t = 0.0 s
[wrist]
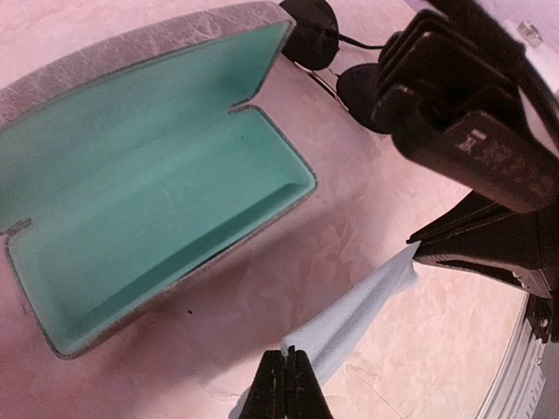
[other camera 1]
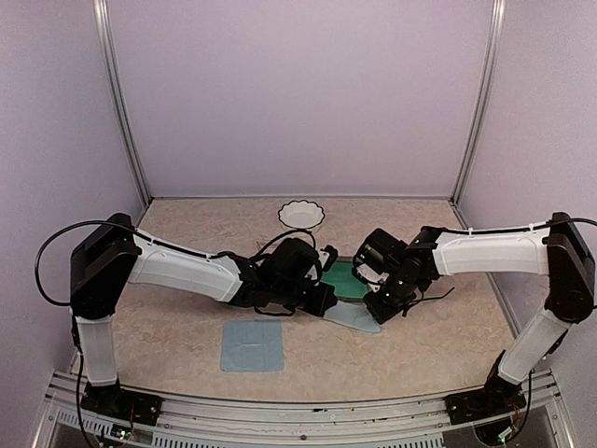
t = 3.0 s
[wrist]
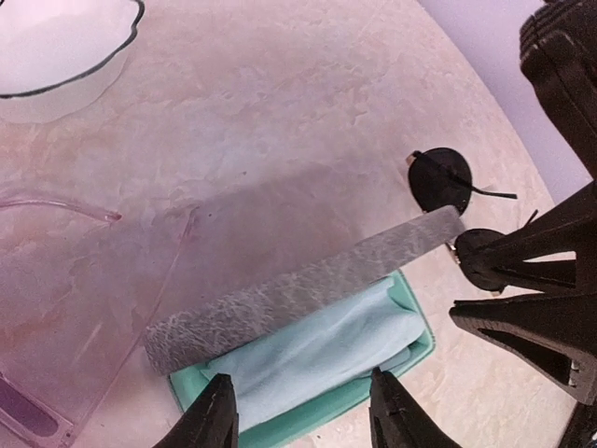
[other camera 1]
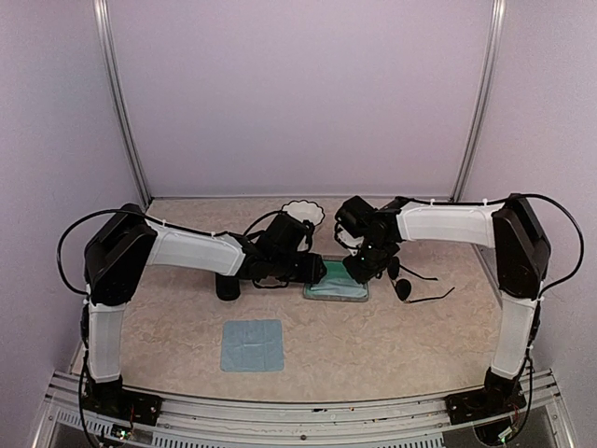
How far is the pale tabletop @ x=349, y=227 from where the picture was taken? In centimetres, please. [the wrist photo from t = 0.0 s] 19.7
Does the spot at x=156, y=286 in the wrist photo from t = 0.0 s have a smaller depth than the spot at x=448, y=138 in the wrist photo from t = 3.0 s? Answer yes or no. yes
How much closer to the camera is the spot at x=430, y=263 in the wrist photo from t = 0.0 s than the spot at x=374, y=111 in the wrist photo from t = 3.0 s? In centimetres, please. 14.7
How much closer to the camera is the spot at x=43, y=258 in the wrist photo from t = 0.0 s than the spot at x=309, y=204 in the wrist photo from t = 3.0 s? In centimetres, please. 10.9
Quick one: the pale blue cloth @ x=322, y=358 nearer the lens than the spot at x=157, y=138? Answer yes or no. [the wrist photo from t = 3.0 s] yes
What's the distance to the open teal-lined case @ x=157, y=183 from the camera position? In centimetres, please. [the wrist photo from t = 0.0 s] 15.3
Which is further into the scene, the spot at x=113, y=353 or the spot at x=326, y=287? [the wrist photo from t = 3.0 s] spot at x=113, y=353
